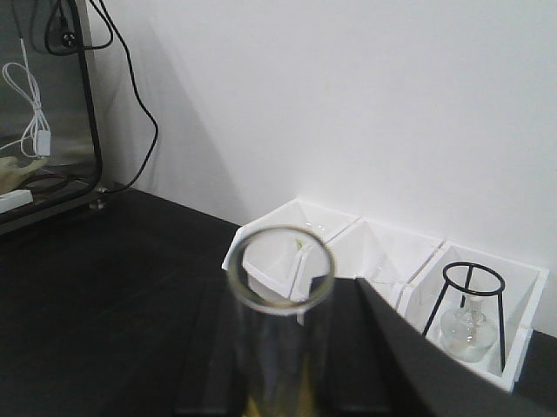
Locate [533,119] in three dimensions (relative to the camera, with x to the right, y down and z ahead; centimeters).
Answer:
(36.6, -10.9, 62.2)

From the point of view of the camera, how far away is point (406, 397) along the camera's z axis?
7.1cm

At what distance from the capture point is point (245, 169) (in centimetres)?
100.1

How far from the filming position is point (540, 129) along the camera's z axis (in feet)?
2.036

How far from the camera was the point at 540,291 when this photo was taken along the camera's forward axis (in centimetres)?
61.9

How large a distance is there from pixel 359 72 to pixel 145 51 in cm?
59.0

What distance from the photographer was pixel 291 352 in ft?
0.281

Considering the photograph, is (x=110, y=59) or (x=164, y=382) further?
(x=110, y=59)

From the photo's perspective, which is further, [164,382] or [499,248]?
[499,248]

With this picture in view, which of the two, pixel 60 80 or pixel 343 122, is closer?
pixel 343 122

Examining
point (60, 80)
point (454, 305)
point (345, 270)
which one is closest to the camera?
point (454, 305)

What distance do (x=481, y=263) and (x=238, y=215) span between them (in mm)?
562

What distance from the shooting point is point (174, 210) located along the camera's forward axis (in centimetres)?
114.8

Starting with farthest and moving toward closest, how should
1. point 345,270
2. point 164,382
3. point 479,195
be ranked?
1. point 345,270
2. point 479,195
3. point 164,382

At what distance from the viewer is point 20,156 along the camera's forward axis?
1.009 metres

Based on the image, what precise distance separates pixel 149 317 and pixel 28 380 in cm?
19.1

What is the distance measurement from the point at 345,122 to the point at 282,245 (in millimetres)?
719

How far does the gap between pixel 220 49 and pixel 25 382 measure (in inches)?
27.69

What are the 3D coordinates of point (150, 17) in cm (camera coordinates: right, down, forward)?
(-30.5, -42.5, 103.4)

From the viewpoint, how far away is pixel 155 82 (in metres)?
1.094

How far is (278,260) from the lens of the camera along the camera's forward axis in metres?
0.114

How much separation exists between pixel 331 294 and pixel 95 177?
1.135m

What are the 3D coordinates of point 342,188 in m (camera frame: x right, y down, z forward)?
(0.129, -0.014, 0.857)
